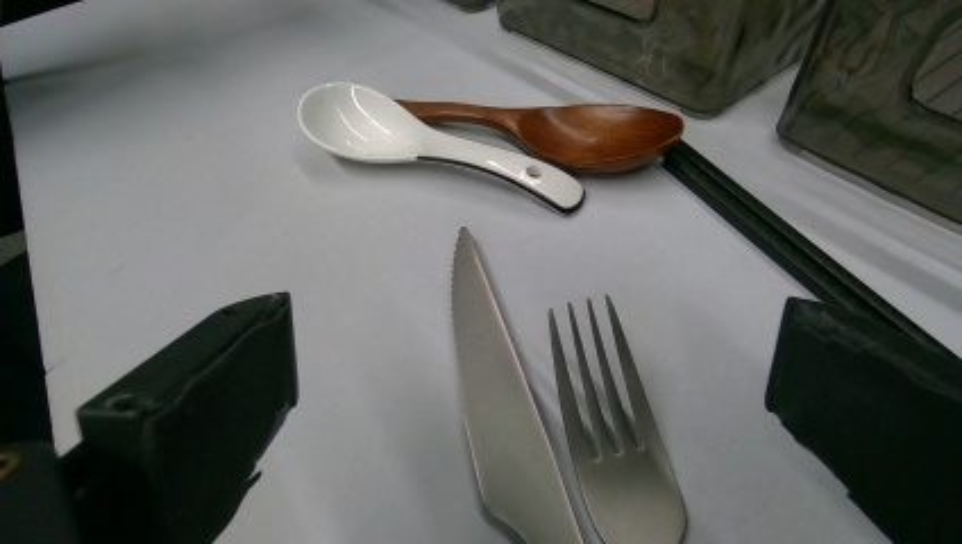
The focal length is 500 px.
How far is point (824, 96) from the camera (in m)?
0.170
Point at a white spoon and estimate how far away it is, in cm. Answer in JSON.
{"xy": [355, 121], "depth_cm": 22.5}
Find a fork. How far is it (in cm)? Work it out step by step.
Location: (622, 468)
Endpoints: (569, 440), (653, 412)
Span in the image = sqrt((653 - 569)^2 + (440 - 412)^2) = 89 px
Physical span ≈ 2.4 cm
Distance from the camera = focal length * physical span / span in the image = 500 * 2.4 / 89 = 13.5 cm
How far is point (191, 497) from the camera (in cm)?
5.9
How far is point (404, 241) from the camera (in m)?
0.189
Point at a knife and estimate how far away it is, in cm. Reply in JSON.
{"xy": [516, 468], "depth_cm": 12.7}
